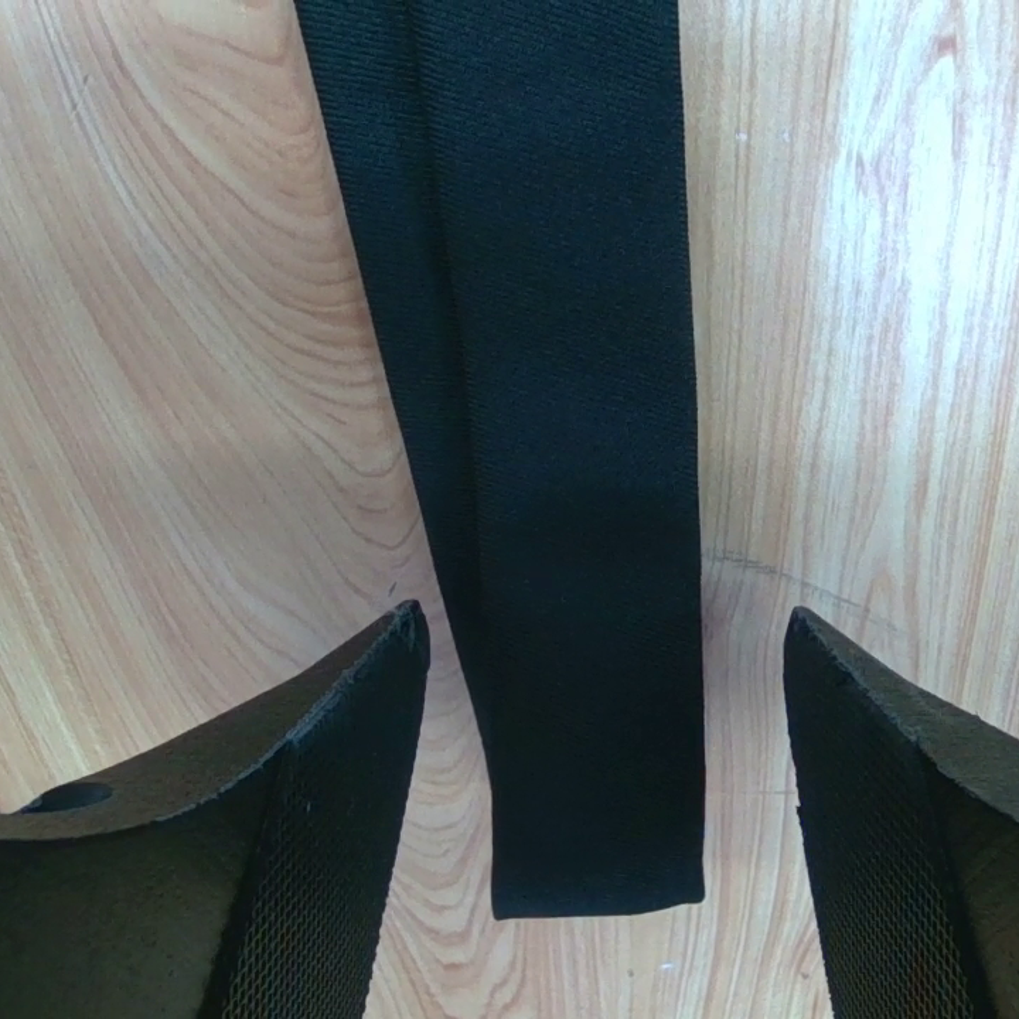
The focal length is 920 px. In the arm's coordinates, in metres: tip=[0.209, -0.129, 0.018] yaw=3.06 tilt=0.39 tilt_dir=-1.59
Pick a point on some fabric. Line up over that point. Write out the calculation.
Fabric: at (500, 104)
Spot straight below the gripper: (605, 628)
Gap right in the picture ~ -0.014 m
Gap up in the picture ~ 0.079 m
Picture right, in the arm's axes = (cos(yaw), sin(yaw)) = (cos(3.06), sin(3.06)) = (-0.997, 0.082)
Picture up, in the arm's axes = (-sin(yaw), cos(yaw)) = (-0.082, -0.997)
Move = gap right * picture right + gap up * picture up = -0.014 * (-0.997, 0.082) + 0.079 * (-0.082, -0.997) = (0.007, -0.080) m
Target = tip + move = (0.209, -0.129) + (0.007, -0.080) = (0.216, -0.209) m
Length of the move = sqrt(0.007**2 + (-0.080)**2) = 0.080 m
Lined up to begin with (within 0.02 m)? 0.080 >= 0.02, so no
